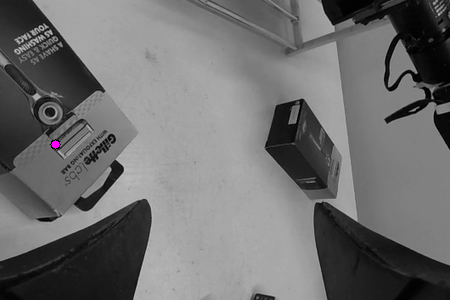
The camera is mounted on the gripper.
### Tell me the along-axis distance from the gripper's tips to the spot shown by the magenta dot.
roughly 8.1 cm

